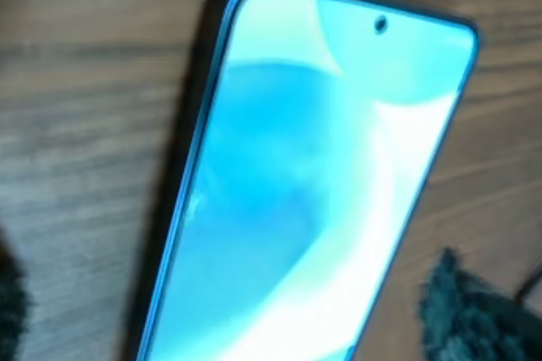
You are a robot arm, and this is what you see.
What's the forward offset of the phone seen at (325, 91) from the fingertips along the tool axis?
A) 1.0 inches
B) 1.6 inches
A
For alignment with the phone seen at (325, 91), is a left correction of the hand required?
A) No
B) Yes
A
How much up or down, in tool terms, separates the jaws' aim from the phone seen at (325, 91)?
A) down 1.1 inches
B) up 1.1 inches
B
